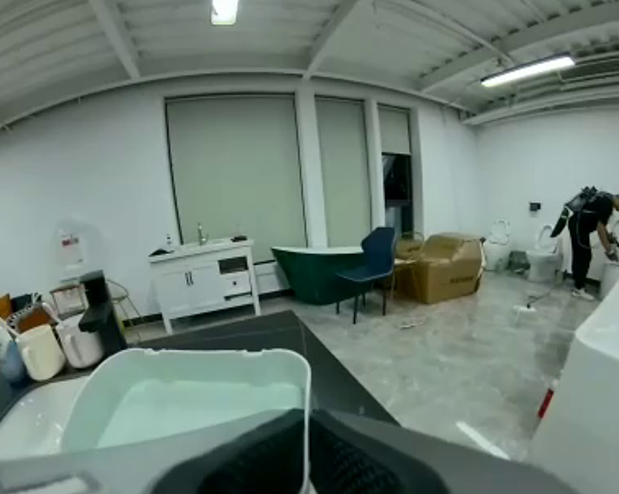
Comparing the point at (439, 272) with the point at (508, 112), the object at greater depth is the point at (508, 112).
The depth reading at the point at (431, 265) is 7.5 feet.
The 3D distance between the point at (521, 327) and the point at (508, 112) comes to 11.4 feet.
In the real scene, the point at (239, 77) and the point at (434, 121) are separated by 9.9 feet, point to point.
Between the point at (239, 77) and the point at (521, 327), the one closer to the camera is the point at (521, 327).
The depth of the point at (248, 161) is 9.7 feet.
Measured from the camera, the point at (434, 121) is 12.2 feet away.
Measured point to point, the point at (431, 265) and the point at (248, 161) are 7.8 feet apart.
